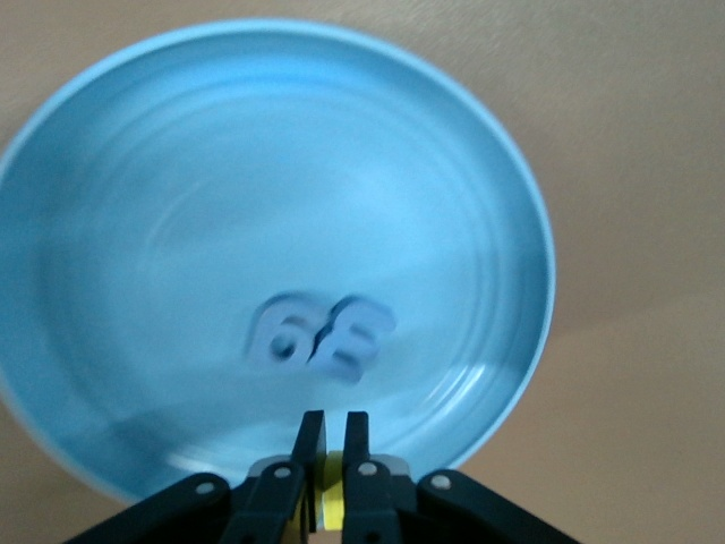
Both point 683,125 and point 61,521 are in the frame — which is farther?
point 61,521

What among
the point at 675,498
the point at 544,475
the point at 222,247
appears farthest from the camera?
the point at 675,498

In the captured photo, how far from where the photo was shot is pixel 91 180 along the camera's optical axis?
0.469 ft

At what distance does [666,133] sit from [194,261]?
0.193 metres

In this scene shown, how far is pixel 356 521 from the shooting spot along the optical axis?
0.090 metres

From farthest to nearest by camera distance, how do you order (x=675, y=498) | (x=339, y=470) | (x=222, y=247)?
(x=675, y=498)
(x=222, y=247)
(x=339, y=470)

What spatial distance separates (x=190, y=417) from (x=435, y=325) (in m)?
0.111

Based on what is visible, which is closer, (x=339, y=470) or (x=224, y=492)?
(x=224, y=492)

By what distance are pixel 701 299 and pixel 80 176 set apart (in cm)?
26.7

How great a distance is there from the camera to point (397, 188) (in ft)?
0.535

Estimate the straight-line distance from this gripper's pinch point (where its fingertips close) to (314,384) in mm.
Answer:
31

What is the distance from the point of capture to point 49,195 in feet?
0.451

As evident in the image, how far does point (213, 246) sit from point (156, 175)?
0.031m

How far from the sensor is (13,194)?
128 millimetres

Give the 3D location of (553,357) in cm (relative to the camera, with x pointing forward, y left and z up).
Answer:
(20.9, -9.0, -4.0)

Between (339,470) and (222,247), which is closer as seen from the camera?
(339,470)

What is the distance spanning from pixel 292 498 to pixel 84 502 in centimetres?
15.6

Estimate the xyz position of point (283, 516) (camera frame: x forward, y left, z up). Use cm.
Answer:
(9.2, 1.7, -5.1)

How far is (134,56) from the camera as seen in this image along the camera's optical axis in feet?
0.381

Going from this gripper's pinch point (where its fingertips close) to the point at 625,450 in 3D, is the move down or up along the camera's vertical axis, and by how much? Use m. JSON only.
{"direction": "down", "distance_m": 0.039}

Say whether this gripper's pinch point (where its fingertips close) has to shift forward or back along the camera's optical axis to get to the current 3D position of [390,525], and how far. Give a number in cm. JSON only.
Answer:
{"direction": "back", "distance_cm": 7.5}

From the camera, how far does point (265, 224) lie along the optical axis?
16.2cm

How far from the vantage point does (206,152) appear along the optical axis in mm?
149

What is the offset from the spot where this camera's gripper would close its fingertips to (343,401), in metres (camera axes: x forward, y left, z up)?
(0.032, -0.001, 0.003)

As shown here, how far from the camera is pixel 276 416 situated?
0.193 metres

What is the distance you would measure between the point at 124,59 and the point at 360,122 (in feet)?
0.236

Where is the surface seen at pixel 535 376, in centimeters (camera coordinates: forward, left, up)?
(21.2, -8.3, -5.0)
